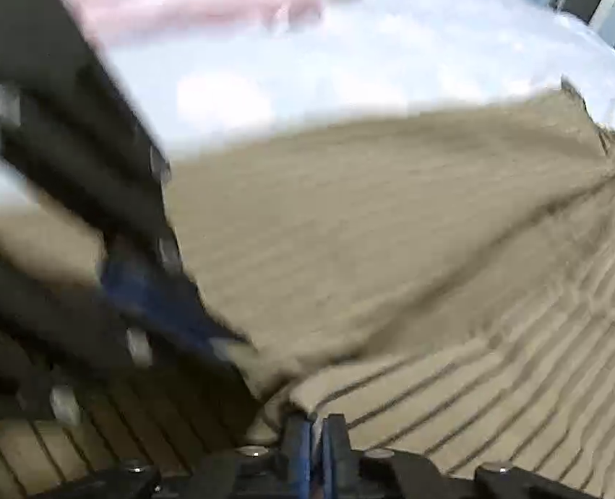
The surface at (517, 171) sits 424 millimetres from the camera.
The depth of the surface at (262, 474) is 93 millimetres.
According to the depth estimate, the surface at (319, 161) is 328 millimetres from the camera.
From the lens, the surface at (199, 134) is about 365 millimetres away.
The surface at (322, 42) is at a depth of 561 millimetres.
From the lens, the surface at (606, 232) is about 407 millimetres away.
